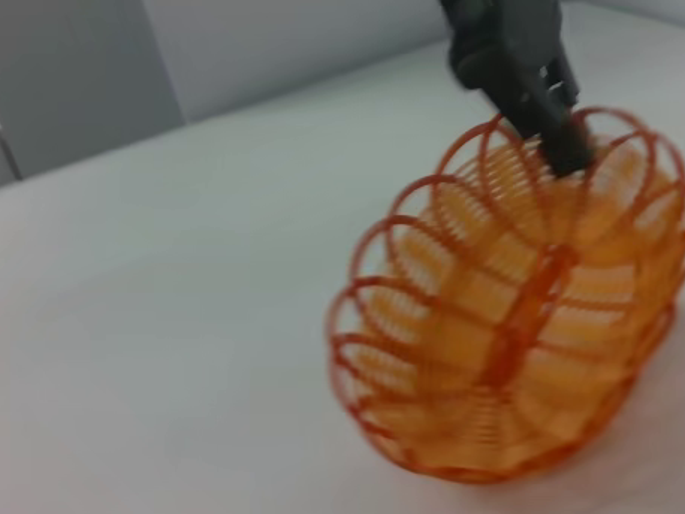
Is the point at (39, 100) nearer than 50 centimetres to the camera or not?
no
